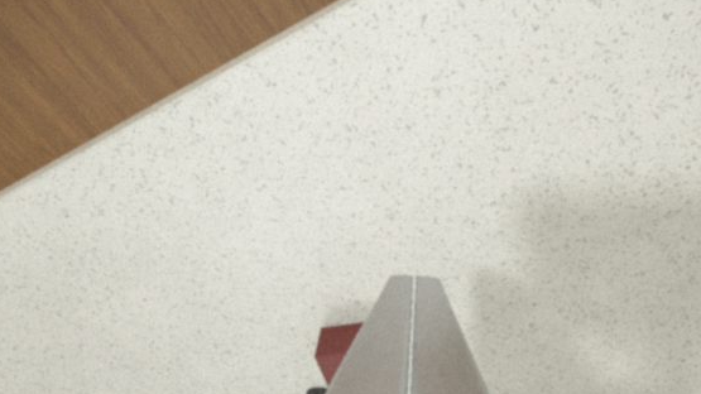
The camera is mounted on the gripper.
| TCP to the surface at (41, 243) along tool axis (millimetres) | 124 |
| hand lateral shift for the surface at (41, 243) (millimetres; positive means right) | -233 |
